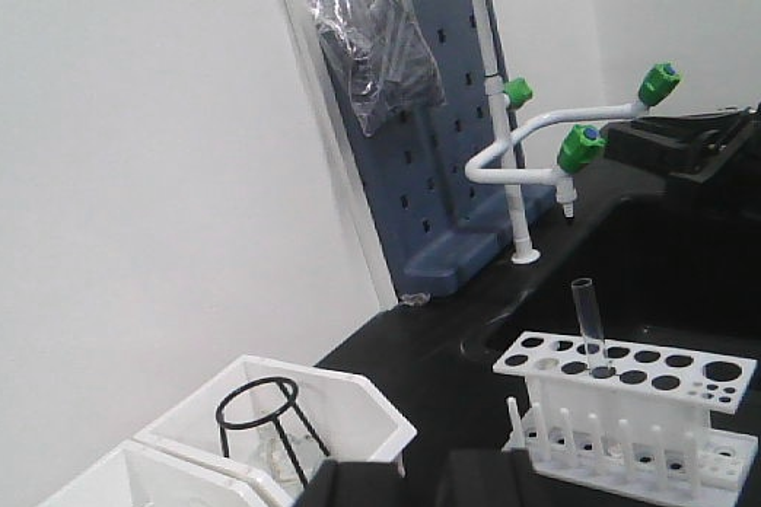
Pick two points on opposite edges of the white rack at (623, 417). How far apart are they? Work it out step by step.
Physical span ≈ 13.8 cm
Edge pixels: (612, 491), (635, 343)
Span in pixels = sqrt((635 - 612)^2 + (491 - 343)^2) = 150 px
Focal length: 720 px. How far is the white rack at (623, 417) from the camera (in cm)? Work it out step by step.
Distance = focal length * physical span / span in pixels = 720 * 13.8 / 150 = 66.2 cm
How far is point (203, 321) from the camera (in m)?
0.86
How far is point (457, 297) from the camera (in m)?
1.06
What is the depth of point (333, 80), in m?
0.94
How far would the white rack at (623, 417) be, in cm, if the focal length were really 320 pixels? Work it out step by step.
Distance = focal length * physical span / span in pixels = 320 * 13.8 / 150 = 29.4 cm
